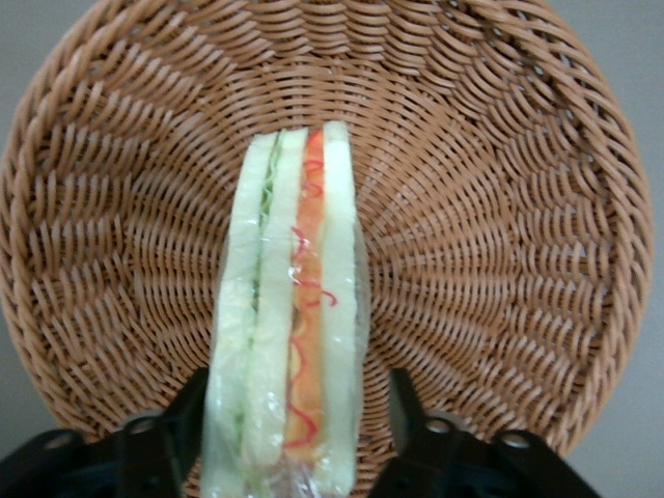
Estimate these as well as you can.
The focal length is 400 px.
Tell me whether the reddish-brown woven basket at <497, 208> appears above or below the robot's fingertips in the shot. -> above
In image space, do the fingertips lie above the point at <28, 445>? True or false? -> true
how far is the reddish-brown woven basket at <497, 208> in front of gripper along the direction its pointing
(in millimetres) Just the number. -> 59
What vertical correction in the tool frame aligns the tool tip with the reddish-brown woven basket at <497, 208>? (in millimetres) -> up 68
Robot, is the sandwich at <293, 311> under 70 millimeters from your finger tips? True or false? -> true
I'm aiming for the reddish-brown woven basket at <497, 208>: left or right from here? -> right
